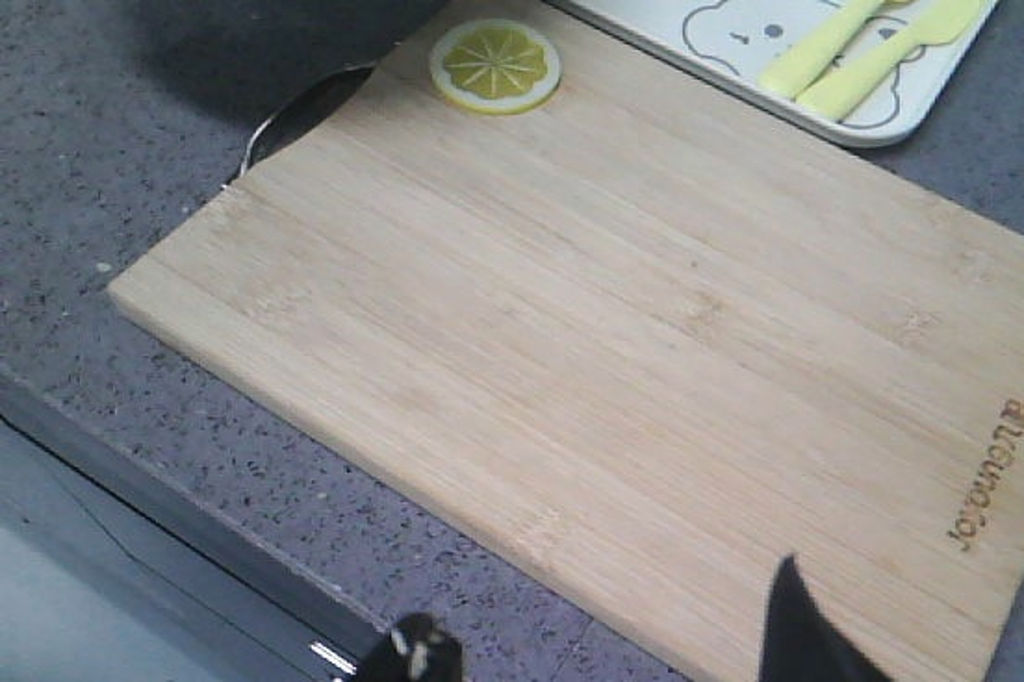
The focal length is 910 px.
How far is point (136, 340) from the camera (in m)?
0.343
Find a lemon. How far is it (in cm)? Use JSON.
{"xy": [492, 65], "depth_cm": 40.7}
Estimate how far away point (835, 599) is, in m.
0.300
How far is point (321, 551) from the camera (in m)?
0.309
